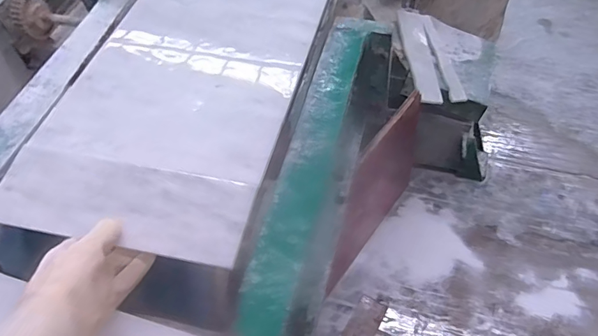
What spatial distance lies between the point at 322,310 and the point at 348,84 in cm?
71.9

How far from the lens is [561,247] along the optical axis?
1.211 metres

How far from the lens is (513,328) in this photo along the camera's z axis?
112.2 centimetres

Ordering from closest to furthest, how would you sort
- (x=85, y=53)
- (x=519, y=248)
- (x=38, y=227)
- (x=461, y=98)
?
(x=38, y=227)
(x=85, y=53)
(x=461, y=98)
(x=519, y=248)

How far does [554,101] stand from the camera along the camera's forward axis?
151.1cm

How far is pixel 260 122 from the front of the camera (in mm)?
596

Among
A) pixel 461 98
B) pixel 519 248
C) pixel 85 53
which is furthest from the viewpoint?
pixel 519 248

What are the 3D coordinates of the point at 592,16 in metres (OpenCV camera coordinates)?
(1.209, -0.627, 1.730)

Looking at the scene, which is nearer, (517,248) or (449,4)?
(517,248)

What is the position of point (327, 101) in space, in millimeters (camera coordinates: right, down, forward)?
(43, -96, 645)

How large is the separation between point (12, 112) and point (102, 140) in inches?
7.23

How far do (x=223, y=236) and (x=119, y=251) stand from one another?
0.116 meters

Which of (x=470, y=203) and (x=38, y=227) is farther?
(x=470, y=203)

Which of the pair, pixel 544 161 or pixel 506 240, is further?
pixel 544 161

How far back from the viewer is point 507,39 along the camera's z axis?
1.703 meters

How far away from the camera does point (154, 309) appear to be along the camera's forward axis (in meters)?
0.546

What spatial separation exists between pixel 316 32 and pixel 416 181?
80.9cm

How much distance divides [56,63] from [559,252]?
49.83 inches

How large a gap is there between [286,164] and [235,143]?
0.070 meters

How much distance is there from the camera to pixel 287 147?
609 millimetres

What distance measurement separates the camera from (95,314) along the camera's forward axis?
0.453 m

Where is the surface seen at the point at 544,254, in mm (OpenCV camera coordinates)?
(692, 243, 1202)

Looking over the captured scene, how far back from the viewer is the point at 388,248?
4.221 feet
